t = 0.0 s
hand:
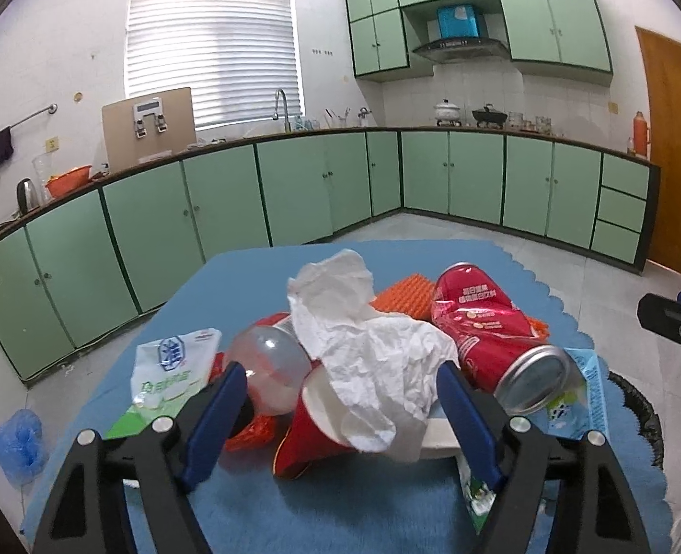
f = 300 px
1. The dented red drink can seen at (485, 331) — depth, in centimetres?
Estimated at 19 cm.
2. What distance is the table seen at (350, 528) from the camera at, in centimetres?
Somewhere near 13 cm.
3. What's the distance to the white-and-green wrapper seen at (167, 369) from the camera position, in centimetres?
It's 23 cm away.
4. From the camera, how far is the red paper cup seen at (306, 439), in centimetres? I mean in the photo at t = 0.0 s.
It's 13 cm away.
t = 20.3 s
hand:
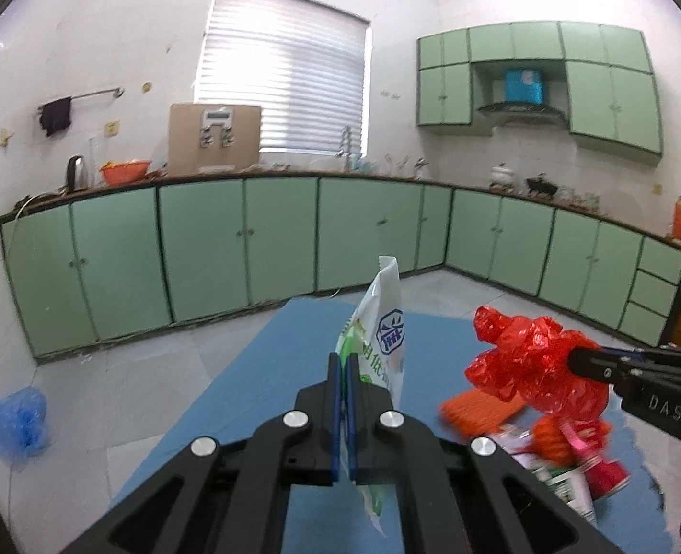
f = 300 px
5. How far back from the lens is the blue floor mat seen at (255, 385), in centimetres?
About 34 cm.
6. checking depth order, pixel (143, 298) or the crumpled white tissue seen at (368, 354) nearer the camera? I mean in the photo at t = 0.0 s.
The crumpled white tissue seen at (368, 354) is closer to the camera.
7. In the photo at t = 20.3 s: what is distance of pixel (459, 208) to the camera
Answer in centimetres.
About 230 cm.
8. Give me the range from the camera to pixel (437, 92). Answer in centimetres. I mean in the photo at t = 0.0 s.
I'd say 229 cm.
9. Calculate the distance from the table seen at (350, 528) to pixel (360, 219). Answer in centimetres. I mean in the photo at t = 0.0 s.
My estimate is 215 cm.
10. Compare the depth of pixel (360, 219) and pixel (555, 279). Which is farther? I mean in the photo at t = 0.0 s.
pixel (360, 219)
